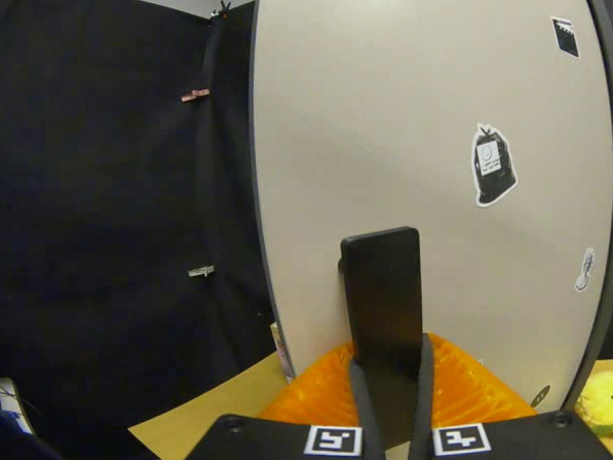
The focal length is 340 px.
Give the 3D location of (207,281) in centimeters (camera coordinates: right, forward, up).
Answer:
(-35.9, 116.0, -21.2)

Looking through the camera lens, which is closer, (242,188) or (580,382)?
(580,382)

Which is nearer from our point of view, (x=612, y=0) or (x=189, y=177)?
(x=612, y=0)

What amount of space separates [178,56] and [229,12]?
0.870ft

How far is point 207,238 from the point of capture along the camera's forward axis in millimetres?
1169

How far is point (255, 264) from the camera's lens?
114.1 cm

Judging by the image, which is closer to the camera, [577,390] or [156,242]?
[577,390]

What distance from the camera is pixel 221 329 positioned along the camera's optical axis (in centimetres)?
120.0

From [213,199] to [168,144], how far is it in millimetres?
261

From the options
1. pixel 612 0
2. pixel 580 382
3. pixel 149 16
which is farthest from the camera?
pixel 149 16

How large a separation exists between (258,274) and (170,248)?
1.028 feet

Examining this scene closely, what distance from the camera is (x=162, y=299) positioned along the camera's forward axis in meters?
1.02

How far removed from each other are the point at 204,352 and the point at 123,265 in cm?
47.1

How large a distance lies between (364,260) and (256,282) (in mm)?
1079

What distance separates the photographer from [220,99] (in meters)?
1.04

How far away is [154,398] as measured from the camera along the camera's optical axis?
0.93 metres

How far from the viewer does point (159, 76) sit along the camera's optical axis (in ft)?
3.08

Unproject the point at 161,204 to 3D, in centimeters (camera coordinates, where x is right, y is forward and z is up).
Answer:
(-47.2, 101.3, 7.9)

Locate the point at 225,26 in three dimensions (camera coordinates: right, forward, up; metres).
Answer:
(-0.354, 0.984, 0.808)

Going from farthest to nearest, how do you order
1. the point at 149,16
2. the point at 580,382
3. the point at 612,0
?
the point at 149,16 → the point at 612,0 → the point at 580,382

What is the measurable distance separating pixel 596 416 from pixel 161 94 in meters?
1.42

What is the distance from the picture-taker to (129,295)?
92.4 cm

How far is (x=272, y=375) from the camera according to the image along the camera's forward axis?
0.84 m
